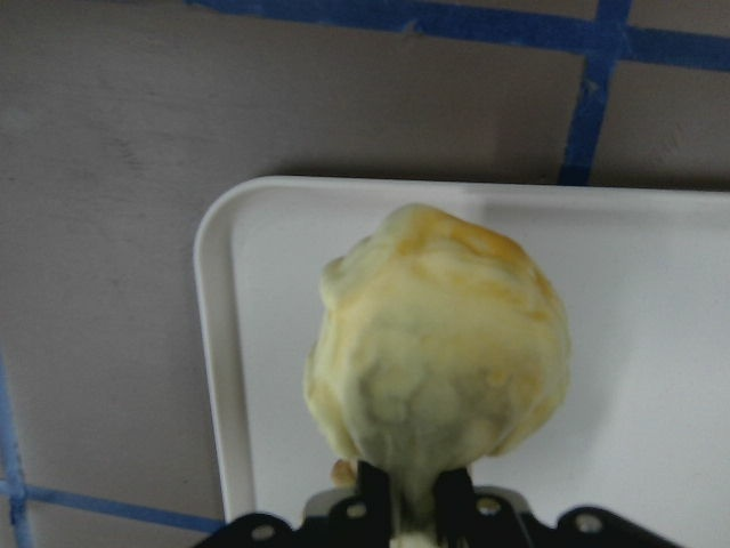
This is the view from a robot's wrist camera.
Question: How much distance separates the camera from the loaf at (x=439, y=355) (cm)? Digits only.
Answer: 13.3

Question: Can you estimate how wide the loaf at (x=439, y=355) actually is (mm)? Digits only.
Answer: 76

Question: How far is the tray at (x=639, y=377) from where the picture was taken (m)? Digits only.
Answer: 0.207

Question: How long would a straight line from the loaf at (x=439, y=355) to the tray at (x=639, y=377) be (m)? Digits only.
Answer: 0.117

